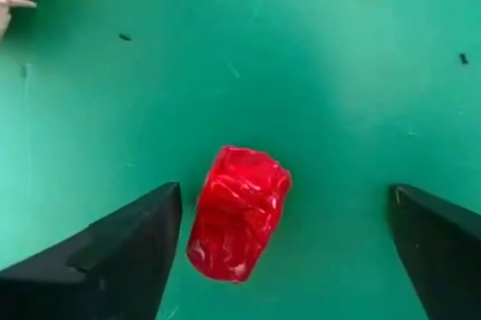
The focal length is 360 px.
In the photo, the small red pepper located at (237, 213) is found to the left of the gripper.
